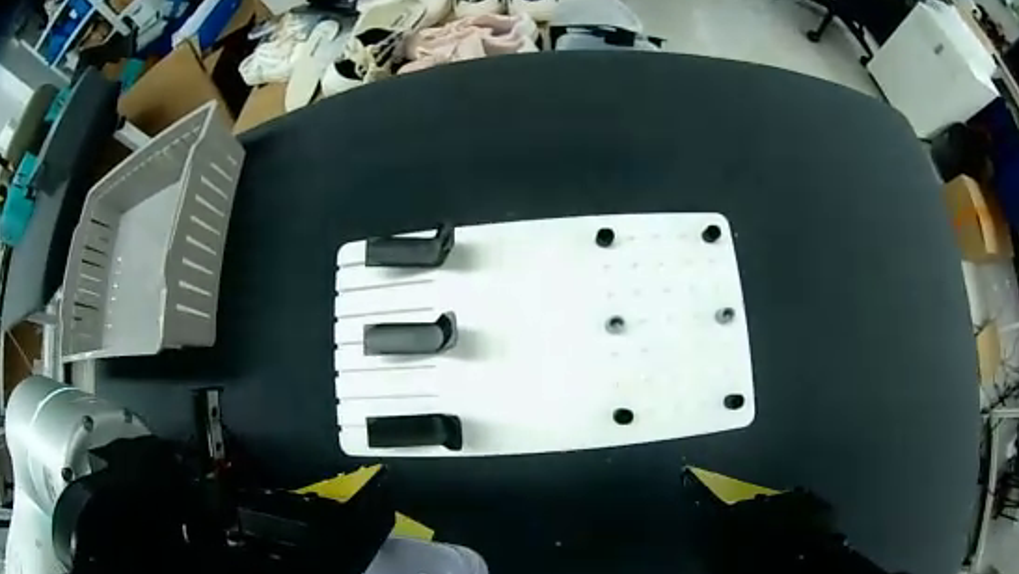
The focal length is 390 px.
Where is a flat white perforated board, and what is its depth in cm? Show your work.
Location: (550, 327)
Opposite edges: (531, 220), (549, 452)
Size in the image = √((549 − 531)² + (452 − 220)²) = 233 px
Actual size ≈ 16.0 cm
Depth = focal length × actual size ÷ size in the image = 390 × 16.0 ÷ 233 = 26.8 cm
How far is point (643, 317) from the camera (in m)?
0.259
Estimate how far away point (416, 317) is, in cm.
26.4
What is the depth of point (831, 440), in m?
0.246
